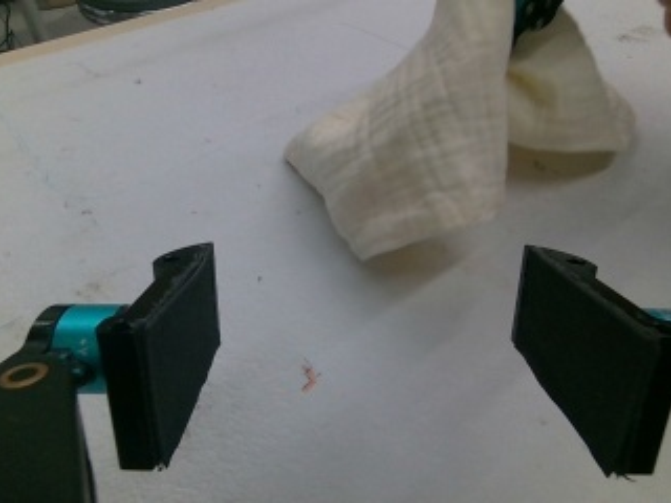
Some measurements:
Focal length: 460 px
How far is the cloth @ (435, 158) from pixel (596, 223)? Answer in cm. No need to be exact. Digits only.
11
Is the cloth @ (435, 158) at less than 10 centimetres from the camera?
no
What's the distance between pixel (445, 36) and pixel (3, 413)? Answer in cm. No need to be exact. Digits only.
20
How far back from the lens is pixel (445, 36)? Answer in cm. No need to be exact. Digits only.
19
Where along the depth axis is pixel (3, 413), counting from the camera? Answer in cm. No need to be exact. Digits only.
6
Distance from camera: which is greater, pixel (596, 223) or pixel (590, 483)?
pixel (596, 223)
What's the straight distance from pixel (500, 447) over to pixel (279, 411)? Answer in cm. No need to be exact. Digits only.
8
